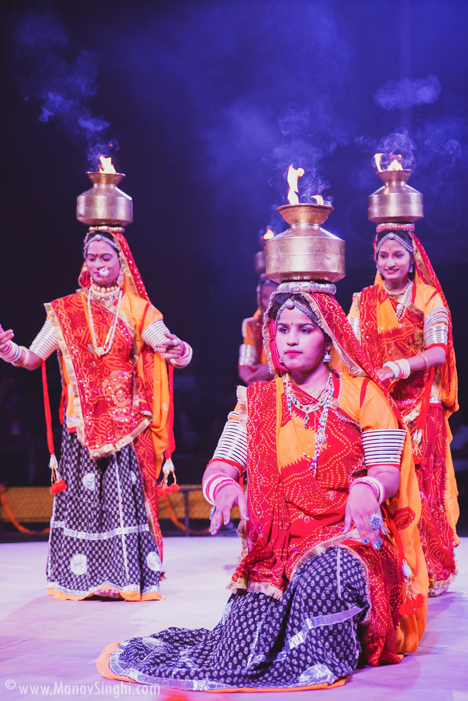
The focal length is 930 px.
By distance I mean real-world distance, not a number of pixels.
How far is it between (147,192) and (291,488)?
591cm

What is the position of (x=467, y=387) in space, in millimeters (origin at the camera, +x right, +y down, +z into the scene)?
(1985, 319, 7914)

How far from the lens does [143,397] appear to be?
495cm

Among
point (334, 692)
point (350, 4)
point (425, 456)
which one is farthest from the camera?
point (350, 4)

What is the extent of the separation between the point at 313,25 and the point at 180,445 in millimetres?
3825

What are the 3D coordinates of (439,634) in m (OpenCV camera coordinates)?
(0.80, 1.10, 3.62)

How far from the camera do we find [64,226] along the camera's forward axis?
8.50m

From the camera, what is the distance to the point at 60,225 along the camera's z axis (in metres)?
8.48

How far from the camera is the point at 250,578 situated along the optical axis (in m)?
3.06

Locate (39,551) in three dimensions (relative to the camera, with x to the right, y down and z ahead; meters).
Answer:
(-1.34, 1.39, 6.43)

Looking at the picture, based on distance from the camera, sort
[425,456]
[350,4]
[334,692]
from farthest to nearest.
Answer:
[350,4], [425,456], [334,692]

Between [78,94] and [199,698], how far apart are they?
6683 mm

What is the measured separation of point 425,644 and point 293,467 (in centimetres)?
93

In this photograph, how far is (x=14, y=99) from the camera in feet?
26.9

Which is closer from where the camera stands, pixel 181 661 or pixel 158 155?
pixel 181 661

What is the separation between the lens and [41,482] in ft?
26.0

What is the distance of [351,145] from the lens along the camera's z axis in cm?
812

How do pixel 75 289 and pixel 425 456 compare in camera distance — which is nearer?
pixel 425 456

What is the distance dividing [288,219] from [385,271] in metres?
1.75

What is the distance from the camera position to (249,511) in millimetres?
3107

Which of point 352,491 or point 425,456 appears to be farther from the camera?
point 425,456

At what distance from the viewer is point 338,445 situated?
3.05 m

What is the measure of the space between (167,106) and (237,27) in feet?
3.04
